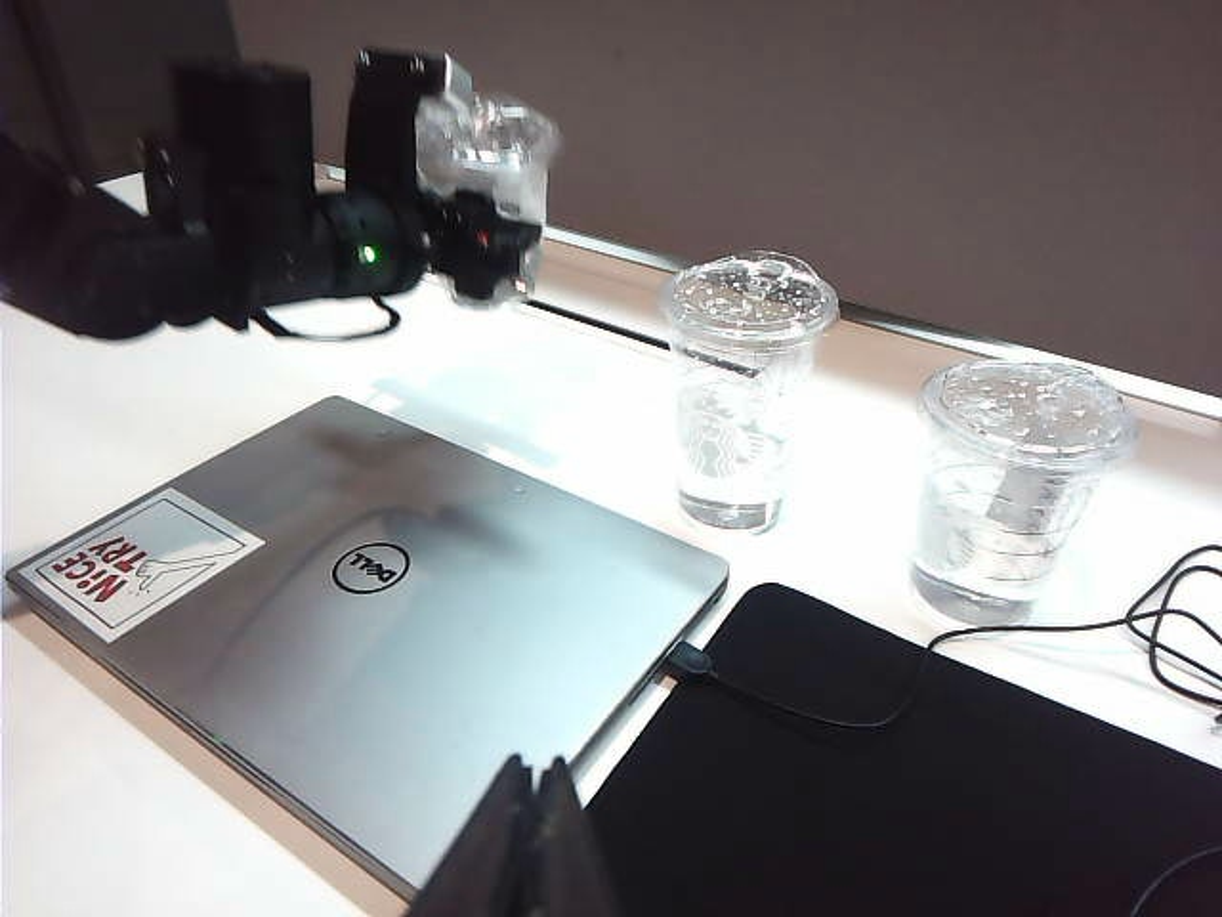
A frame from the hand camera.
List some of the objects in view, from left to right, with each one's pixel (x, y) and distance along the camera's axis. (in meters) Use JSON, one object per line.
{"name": "silver laptop", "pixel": [363, 612], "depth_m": 0.445}
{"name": "black cable", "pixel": [684, 661], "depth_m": 0.431}
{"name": "black mat", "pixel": [991, 795], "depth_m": 0.376}

